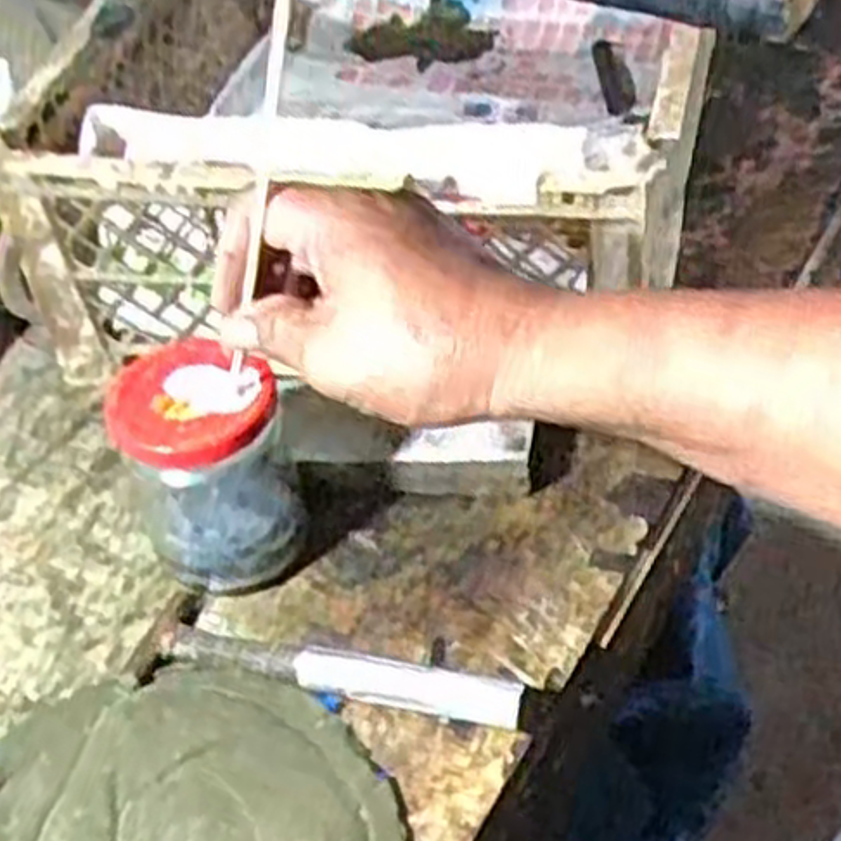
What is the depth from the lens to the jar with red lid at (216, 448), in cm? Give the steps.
Edges: (178, 339), (234, 594)
Physical size across the view ≈ 10.9 cm
Size in the image = sqrt((234 - 178)^2 + (594 - 339)^2) = 261 px
Focal length ≈ 1280 px
Depth = focal length * physical size / size in the image = 1280 * 10.9 / 261 = 53.5 cm
